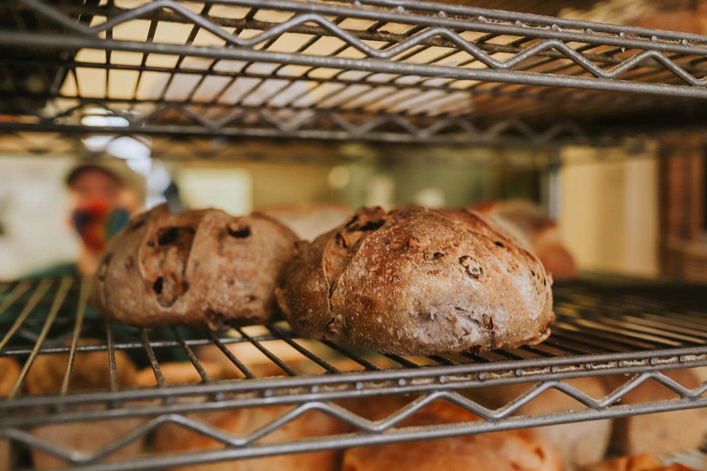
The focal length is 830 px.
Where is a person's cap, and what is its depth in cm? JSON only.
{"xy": [111, 170], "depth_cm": 212.7}
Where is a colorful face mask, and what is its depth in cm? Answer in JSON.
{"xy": [98, 223], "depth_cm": 204.9}
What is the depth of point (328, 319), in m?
1.061
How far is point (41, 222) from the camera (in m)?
2.156
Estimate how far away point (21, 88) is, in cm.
122.3
